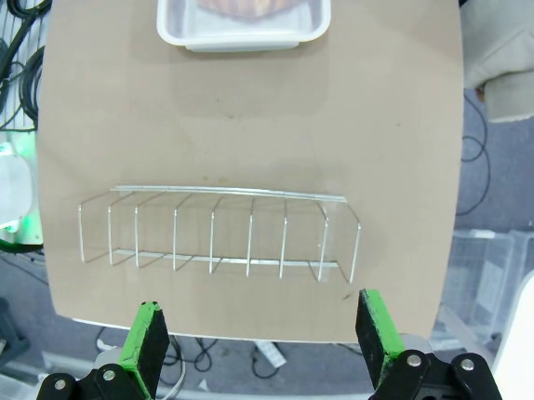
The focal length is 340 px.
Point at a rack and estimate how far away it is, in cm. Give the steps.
Position in the image: (251, 228)
Endpoints: (216, 271), (222, 187)
Size in the image = √((222 − 216)² + (271 − 187)²) = 84 px
Physical size ≈ 10.8 cm
Distance from the camera = focal length × physical size ÷ size in the image = 340 × 10.8 ÷ 84 = 43.7 cm
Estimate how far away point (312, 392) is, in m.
1.517
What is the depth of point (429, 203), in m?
0.407
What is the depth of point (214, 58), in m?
0.388
